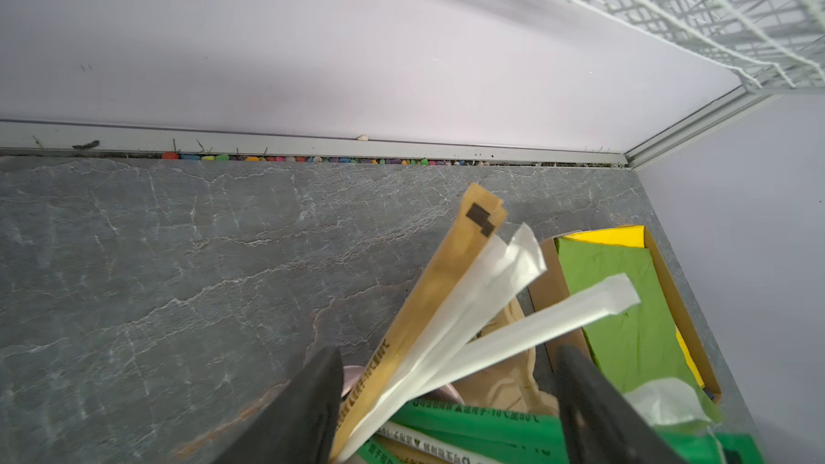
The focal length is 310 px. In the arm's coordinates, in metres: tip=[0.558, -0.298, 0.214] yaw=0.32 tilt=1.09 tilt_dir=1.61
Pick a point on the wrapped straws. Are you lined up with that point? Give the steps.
Wrapped straws: at (473, 300)
Going straight down, the gripper lands at: (386, 376)
Gap right in the picture ≈ 0.015 m
Gap up in the picture ≈ 0.021 m
Picture right, in the arm's axes = (cos(yaw), sin(yaw)) = (cos(0.32), sin(0.32)) = (0.949, 0.315)
Picture up, in the arm's axes = (-sin(yaw), cos(yaw)) = (-0.315, 0.949)
Move = gap right · picture right + gap up · picture up = 0.015 · (0.949, 0.315) + 0.021 · (-0.315, 0.949) = (0.008, 0.025) m
Target = tip + move = (0.558, -0.298) + (0.008, 0.025) = (0.566, -0.273) m
Distance to move = √(0.008² + 0.025²) = 0.026 m
Lined up (within 0.02 m)? 0.026 ≥ 0.02, so no
